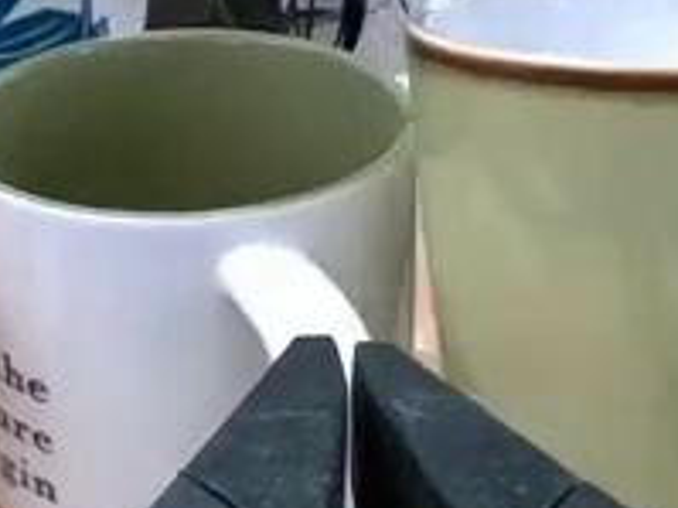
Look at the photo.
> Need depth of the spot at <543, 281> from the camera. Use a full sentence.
The spot at <543, 281> lies at roughly 0.153 m from the camera.
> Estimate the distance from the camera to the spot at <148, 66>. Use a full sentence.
In this image, the depth of the spot at <148, 66> is roughly 0.241 m.
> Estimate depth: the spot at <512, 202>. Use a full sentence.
From the lens, the spot at <512, 202> is about 0.152 m away.
